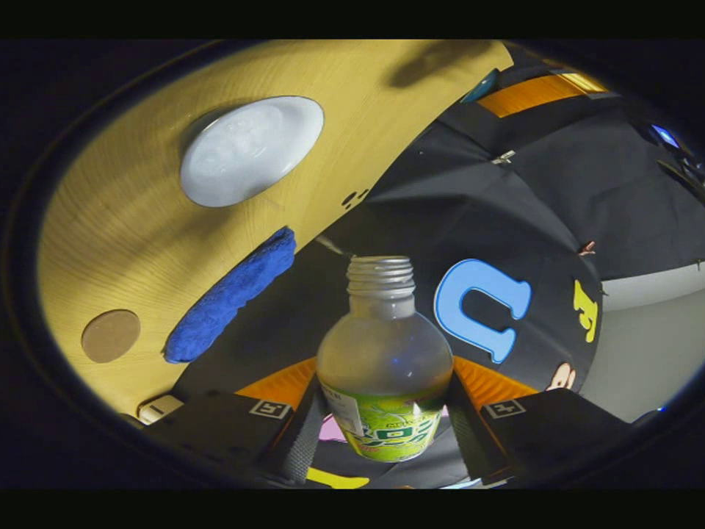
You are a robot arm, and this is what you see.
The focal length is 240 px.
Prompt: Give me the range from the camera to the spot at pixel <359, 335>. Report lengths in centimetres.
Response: 8.6 centimetres.

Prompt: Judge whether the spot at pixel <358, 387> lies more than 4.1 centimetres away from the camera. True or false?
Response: True.

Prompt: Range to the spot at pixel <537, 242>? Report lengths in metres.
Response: 0.491 metres.

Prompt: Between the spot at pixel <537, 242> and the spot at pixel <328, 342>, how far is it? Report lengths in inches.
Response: 26.1 inches.

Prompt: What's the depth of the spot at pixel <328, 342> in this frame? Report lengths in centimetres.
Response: 9.4 centimetres.

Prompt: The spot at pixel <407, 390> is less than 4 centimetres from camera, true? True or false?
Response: False.

